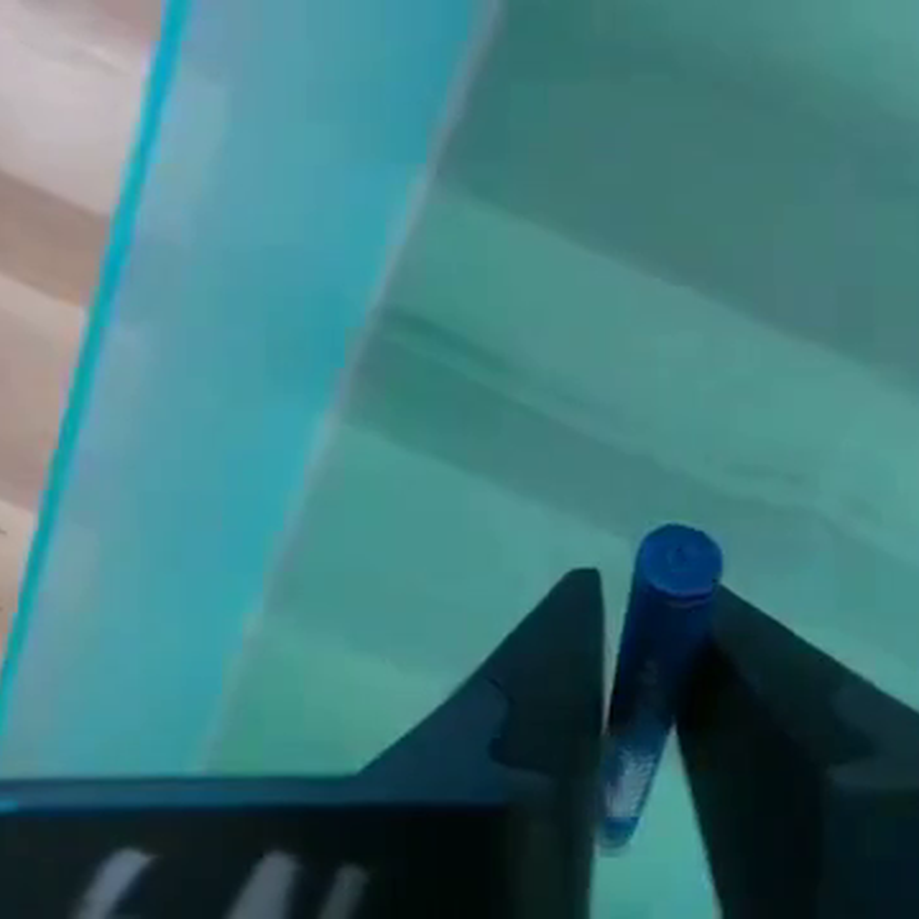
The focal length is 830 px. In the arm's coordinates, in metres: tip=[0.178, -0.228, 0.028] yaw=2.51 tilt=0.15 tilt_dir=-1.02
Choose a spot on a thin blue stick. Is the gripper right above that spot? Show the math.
Thin blue stick: at (657, 626)
Spot straight below the gripper: (657, 506)
Offset right in the picture ≈ 0.003 m
Offset up in the picture ≈ 0.010 m, ignoring height (the point only appears below the landing spot because of the viewpoint)
Picture right, in the arm's axes = (cos(yaw), sin(yaw)) = (cos(2.51), sin(2.51)) = (-0.807, 0.590)
Picture up, in the arm's axes = (-sin(yaw), cos(yaw)) = (-0.590, -0.807)
Move = offset right * picture right + offset up * picture up = 0.003 * (-0.807, 0.590) + 0.010 * (-0.590, -0.807) = (-0.008, -0.006) m
New position = tip + move = (0.178, -0.228) + (-0.008, -0.006) = (0.170, -0.234) m
Distance to move = sqrt((-0.008)^2 + (-0.006)^2) = 0.010 m
Lined up (within 0.02 m)? 0.010 < 0.02, so yes
